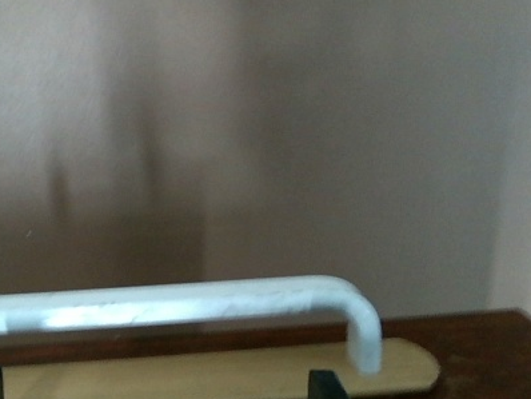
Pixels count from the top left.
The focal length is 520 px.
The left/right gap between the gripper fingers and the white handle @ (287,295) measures 4.2 centimetres to the right.
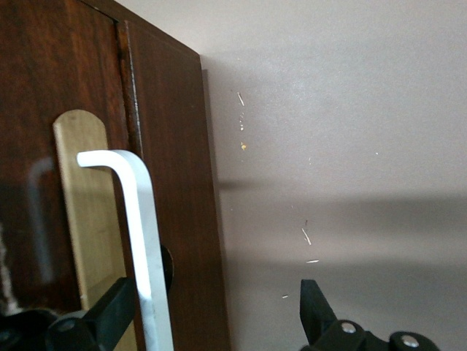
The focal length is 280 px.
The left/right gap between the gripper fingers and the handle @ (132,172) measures 3.7 centimetres to the left.
